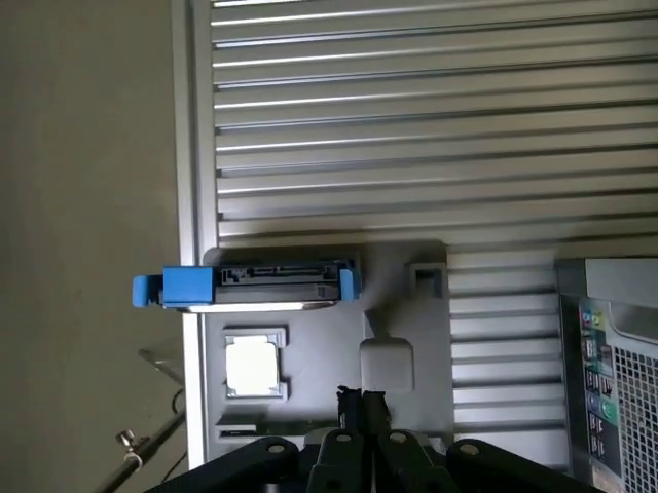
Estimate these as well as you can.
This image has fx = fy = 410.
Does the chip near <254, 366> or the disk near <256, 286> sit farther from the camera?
The chip

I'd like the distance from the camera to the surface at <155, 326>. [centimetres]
122.0 centimetres

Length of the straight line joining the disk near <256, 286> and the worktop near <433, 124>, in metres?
0.244 metres

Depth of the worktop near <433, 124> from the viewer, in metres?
0.366 metres

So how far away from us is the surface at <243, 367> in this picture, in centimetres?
34.3 centimetres

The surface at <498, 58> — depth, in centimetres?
36.5 centimetres

